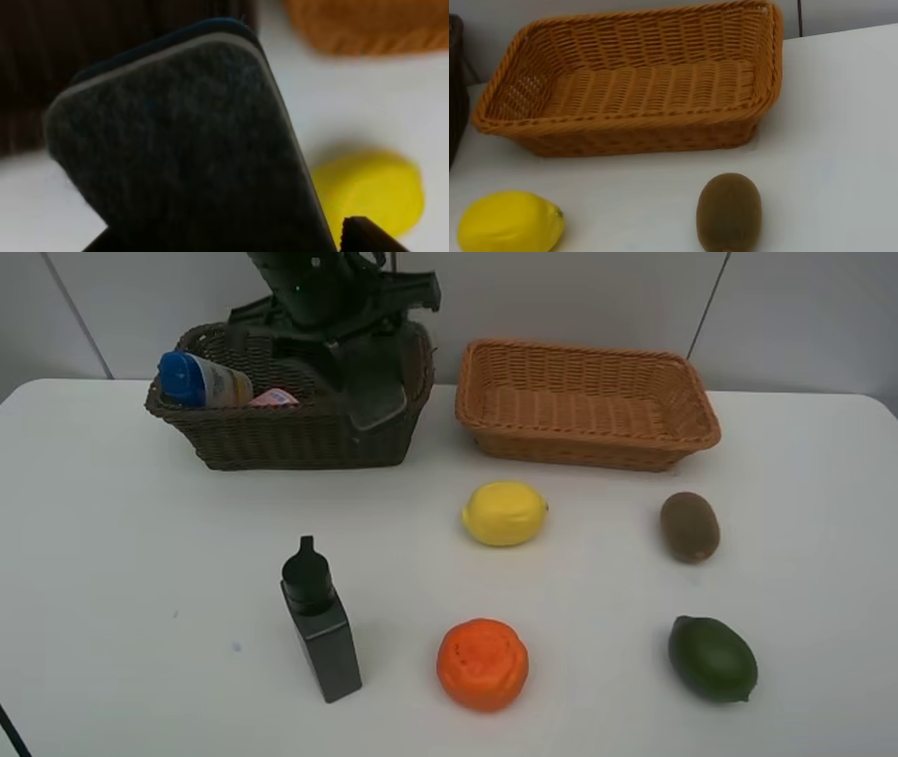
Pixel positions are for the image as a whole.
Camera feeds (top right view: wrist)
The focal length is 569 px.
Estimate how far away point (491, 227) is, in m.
0.449
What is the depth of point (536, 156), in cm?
59.1
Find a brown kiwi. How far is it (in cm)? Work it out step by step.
Position in the image: (728, 216)
Opposite edges: (696, 218), (762, 218)
Span in pixels = 762 − 696 = 66 px
Real span ≈ 5.2 cm
Depth = focal length × real span ÷ span in pixels = 569 × 5.2 ÷ 66 = 44.8 cm
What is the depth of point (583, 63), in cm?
67.4
